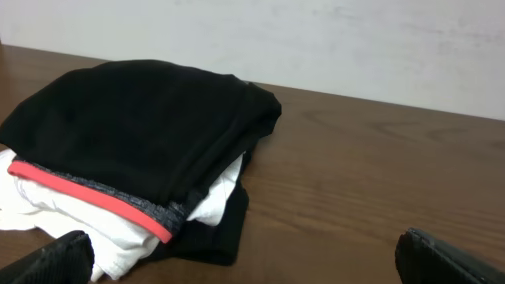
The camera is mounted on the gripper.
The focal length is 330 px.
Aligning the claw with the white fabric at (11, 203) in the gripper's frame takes 20 cm left and 10 cm down.
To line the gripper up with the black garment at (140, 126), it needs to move 9 cm left.
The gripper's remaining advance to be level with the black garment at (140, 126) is 18 cm.
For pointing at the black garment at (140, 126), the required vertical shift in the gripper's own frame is down.
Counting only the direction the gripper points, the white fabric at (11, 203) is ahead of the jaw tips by 15 cm.
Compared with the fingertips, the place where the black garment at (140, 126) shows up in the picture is higher.
